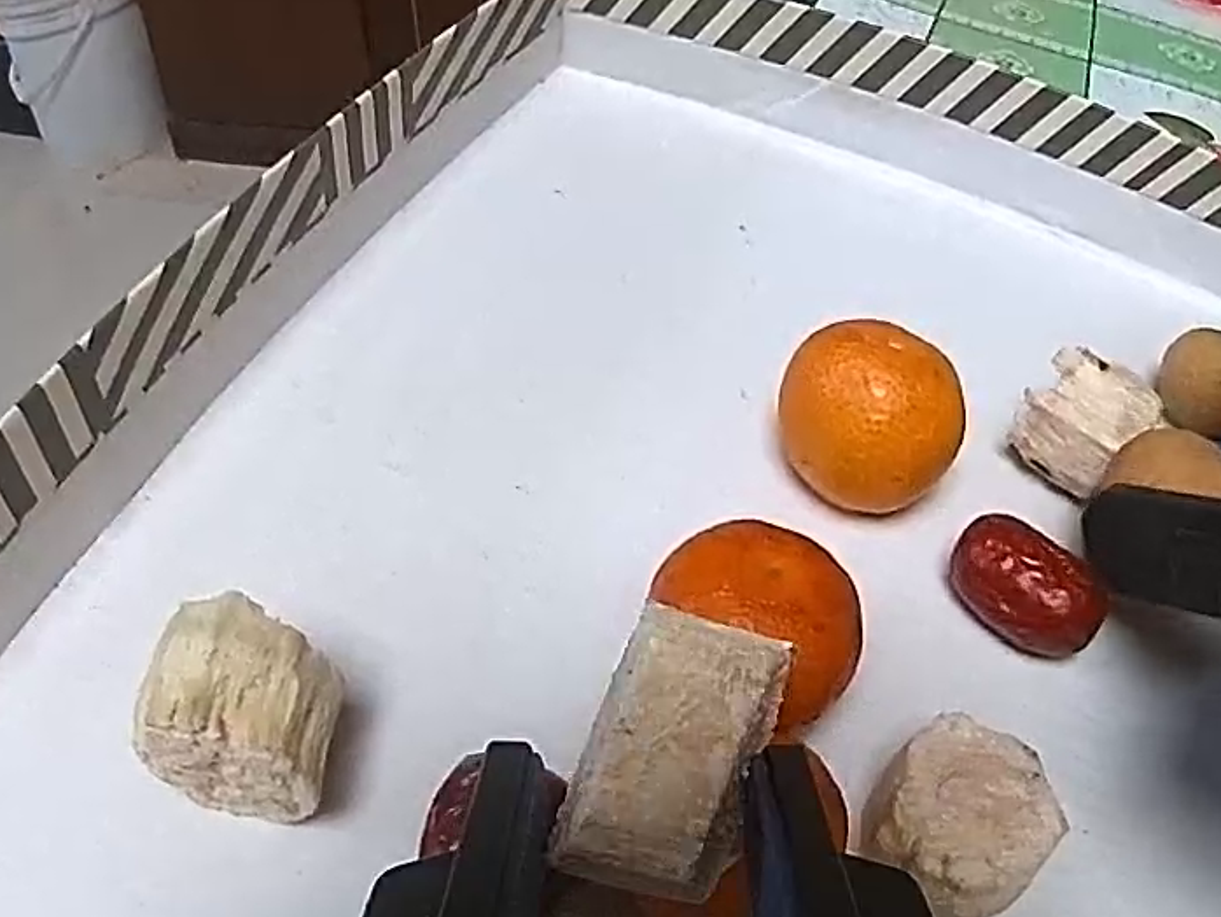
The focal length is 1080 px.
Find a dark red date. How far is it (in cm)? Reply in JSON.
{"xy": [1006, 569], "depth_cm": 17.3}
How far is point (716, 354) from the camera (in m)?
0.22
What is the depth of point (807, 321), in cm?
22.8
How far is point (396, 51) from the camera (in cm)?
142.8
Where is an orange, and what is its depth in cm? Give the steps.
Position in the image: (872, 403)
Endpoints: (872, 321), (872, 513)
Size in the image = 513 − 321 = 192 px
Real size ≈ 3.3 cm
Depth = focal length × real size ÷ size in the image = 1080 × 3.3 ÷ 192 = 18.6 cm
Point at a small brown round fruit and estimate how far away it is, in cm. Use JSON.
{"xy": [1162, 459], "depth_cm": 17.0}
